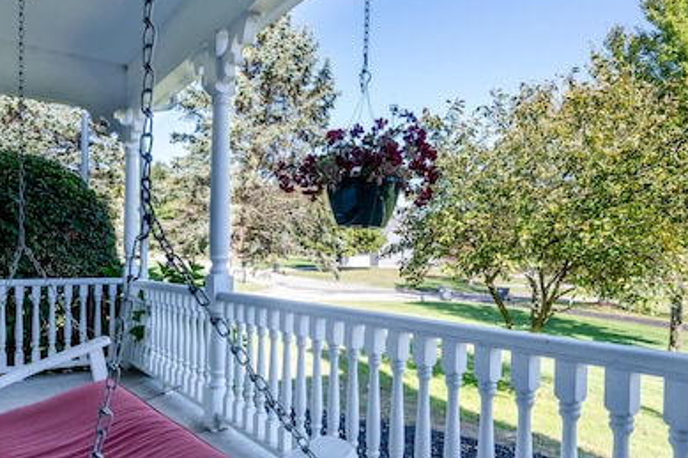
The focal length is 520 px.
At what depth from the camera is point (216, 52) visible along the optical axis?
10.4 ft

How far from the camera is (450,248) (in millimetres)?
5400

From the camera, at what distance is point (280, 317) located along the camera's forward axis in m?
2.60

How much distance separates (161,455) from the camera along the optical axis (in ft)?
4.93

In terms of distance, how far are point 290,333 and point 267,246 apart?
882 centimetres

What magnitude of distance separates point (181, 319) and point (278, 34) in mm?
10623

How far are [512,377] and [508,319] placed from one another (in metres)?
4.28

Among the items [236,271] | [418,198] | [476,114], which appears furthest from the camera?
[236,271]

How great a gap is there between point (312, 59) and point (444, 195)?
8.57 m

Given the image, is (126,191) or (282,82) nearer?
(126,191)

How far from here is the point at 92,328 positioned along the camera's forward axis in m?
4.64

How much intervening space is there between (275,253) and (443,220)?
254 inches

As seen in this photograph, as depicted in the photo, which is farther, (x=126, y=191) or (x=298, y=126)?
(x=298, y=126)

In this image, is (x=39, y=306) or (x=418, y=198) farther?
(x=39, y=306)

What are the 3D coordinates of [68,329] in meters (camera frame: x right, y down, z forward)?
(-2.43, 0.88, 4.35)

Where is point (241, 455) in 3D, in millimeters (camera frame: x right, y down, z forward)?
(-552, 1208, 2717)

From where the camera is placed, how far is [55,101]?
4.96 m

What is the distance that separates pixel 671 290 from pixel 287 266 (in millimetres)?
8070

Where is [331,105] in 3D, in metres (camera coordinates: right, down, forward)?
(-0.35, -3.10, 13.17)

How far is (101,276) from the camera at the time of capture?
4782 mm

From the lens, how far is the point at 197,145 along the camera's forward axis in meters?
12.3

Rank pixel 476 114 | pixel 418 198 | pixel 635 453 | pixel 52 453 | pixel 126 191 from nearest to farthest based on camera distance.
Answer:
1. pixel 52 453
2. pixel 418 198
3. pixel 635 453
4. pixel 126 191
5. pixel 476 114

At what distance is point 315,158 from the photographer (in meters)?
2.34
